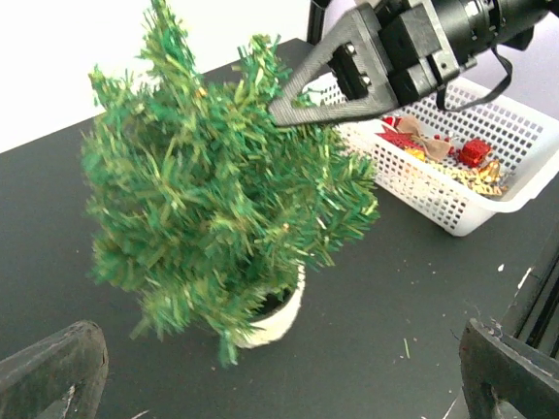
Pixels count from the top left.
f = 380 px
- the point at (321, 48) depth estimate: 240 millimetres
- the point at (378, 3) depth (from camera): 234 millimetres
- depth to the point at (471, 329): 85 millimetres
- the point at (391, 344) depth value: 420 millimetres
